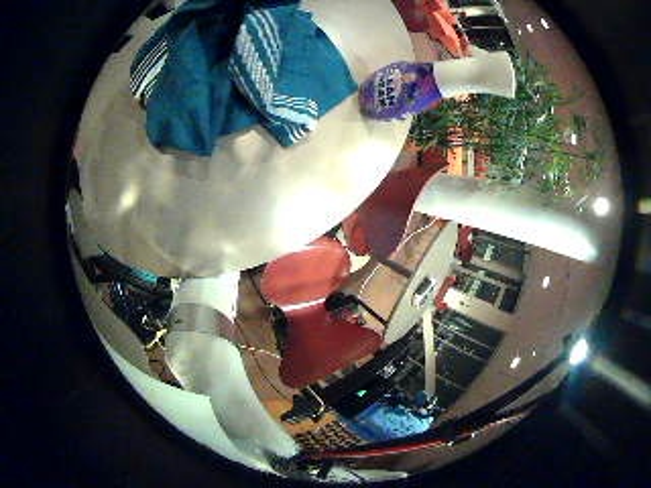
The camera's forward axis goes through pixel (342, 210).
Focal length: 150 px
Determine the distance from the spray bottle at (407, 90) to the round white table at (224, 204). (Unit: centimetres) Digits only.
29.3
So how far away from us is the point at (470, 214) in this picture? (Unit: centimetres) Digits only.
120.3
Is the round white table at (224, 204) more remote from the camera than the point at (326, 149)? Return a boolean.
false
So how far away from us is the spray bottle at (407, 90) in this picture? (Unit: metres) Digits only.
0.180
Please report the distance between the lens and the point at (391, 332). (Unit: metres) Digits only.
0.675
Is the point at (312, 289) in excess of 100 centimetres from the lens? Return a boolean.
false
